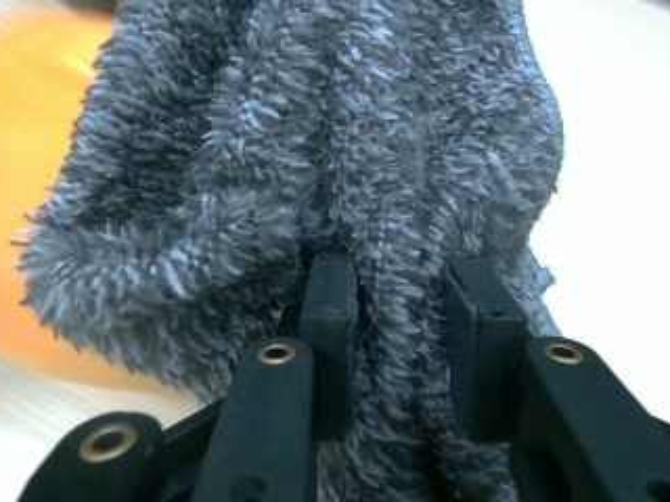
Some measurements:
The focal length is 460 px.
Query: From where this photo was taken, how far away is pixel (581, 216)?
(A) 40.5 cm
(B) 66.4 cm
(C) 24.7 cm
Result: C
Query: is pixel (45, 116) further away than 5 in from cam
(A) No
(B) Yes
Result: B
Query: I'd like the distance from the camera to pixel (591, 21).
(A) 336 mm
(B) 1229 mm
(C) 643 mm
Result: A
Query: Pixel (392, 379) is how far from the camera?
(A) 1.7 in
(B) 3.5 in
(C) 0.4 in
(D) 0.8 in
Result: B
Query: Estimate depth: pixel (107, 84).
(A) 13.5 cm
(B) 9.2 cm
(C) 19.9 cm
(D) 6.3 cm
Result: B
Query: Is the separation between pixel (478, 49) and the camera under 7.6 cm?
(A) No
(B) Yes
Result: A
